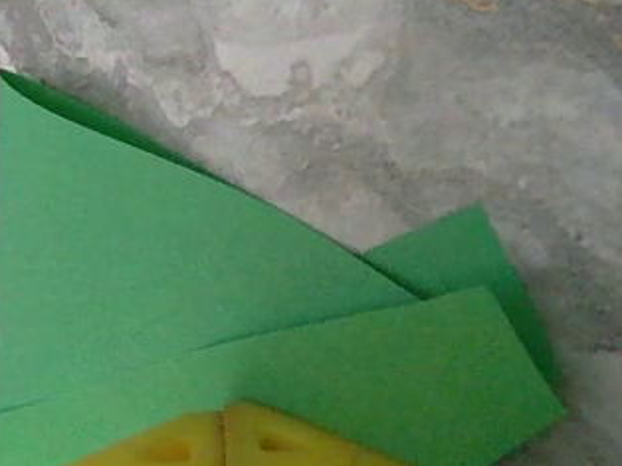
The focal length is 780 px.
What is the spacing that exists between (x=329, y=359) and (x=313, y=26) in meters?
0.034

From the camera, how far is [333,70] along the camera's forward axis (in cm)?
7.5

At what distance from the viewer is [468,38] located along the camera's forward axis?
6.6 centimetres

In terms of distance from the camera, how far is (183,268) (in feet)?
0.313

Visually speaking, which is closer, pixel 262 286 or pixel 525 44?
pixel 525 44

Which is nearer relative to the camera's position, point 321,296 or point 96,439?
point 321,296

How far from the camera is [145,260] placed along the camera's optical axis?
0.099 m

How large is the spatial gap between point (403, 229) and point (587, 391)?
0.067 ft

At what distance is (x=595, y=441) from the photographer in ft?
0.228

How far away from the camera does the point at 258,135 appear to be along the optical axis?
83 millimetres

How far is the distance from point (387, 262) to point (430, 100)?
17mm

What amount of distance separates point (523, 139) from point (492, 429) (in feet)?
0.085

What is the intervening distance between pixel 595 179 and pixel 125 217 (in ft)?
0.192

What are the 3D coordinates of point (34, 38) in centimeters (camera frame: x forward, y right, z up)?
(10.4, -3.9, 2.7)

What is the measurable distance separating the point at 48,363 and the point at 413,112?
0.252 ft

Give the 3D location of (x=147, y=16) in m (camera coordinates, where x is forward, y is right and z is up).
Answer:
(0.089, -0.019, 0.026)

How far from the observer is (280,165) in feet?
0.271

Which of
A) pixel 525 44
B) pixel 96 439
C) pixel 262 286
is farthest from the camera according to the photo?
pixel 96 439

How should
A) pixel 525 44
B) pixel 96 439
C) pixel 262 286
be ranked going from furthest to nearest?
pixel 96 439 > pixel 262 286 > pixel 525 44

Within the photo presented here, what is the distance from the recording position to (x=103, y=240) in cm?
10.3

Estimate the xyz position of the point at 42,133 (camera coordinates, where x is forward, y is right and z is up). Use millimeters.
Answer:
(104, -38, 14)

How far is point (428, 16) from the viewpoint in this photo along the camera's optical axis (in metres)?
0.067

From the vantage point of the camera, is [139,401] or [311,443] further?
[139,401]
